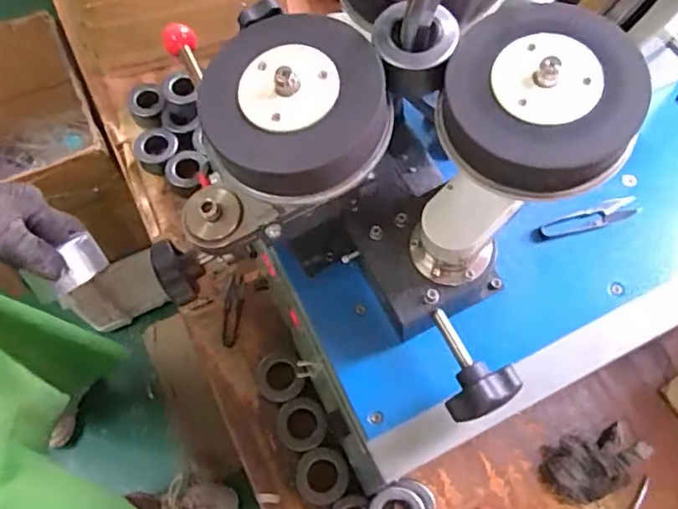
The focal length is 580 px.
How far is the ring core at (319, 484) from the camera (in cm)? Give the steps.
Endpoints: (322, 447), (322, 506)
Real size ≈ 6.9 cm
Apparent size = 506 - 447 = 59 px
Distance from the camera = focal length × real size / apparent size = 580 × 6.9 / 59 = 67.8 cm
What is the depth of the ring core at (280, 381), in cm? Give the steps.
Endpoints: (279, 353), (279, 403)
Real size ≈ 6.2 cm
Apparent size = 403 - 353 = 50 px
Distance from the camera = focal length × real size / apparent size = 580 × 6.2 / 50 = 71.9 cm
